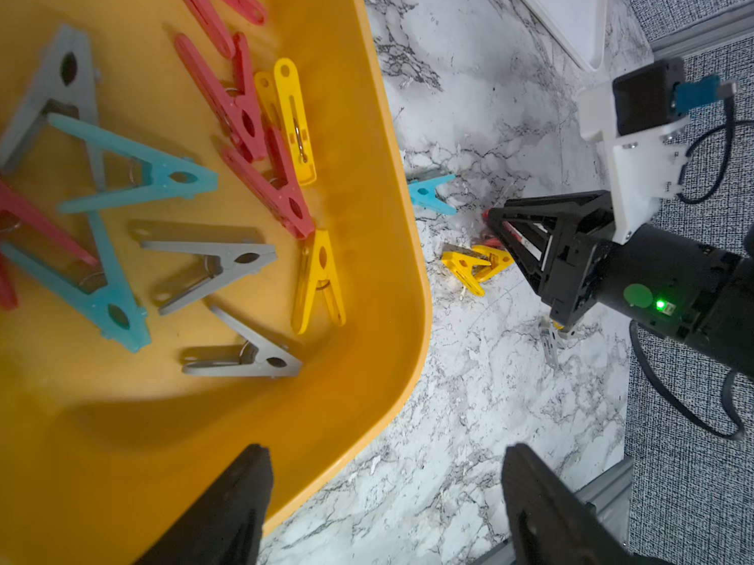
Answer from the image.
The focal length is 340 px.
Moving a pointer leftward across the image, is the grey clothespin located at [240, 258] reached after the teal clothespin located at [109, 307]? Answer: No
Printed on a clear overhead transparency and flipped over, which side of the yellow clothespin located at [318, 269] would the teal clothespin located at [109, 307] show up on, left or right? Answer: Right
